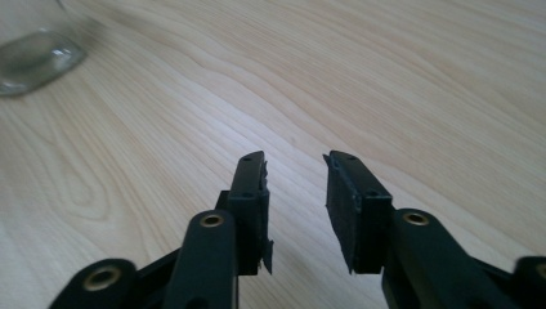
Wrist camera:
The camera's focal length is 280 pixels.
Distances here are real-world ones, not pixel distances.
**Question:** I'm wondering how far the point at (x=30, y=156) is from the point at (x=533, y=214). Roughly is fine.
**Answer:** roughly 0.28 metres

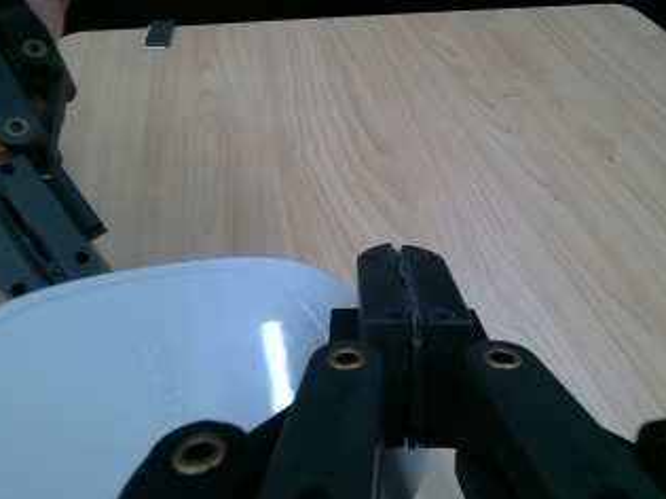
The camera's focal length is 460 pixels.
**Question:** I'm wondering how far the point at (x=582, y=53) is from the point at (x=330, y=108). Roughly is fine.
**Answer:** roughly 0.26 metres

